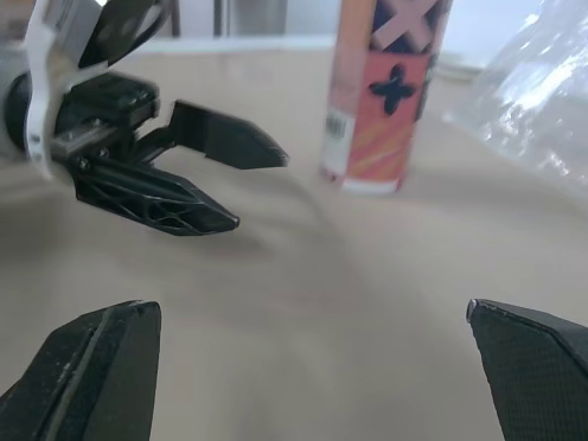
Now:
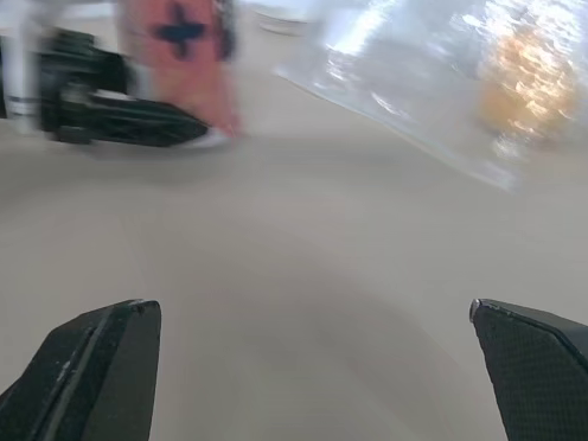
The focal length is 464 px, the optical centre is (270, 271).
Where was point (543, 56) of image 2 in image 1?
out of view
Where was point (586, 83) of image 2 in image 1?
out of view
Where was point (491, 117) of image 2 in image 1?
out of view
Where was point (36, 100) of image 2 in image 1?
moved
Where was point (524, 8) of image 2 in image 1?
out of view
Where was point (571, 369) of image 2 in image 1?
on the gripper
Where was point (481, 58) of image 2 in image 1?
out of view
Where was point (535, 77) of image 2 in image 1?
out of view
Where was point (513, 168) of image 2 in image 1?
out of view
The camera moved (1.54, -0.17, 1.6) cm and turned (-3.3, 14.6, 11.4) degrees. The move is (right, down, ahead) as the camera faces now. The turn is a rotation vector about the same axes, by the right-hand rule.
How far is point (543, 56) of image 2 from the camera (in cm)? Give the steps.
Same point in image 1: out of view, so can't triangulate
Estimated depth: about 35.6 cm
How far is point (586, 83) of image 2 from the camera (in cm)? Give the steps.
Same point in image 1: out of view, so can't triangulate
Estimated depth: about 33.9 cm
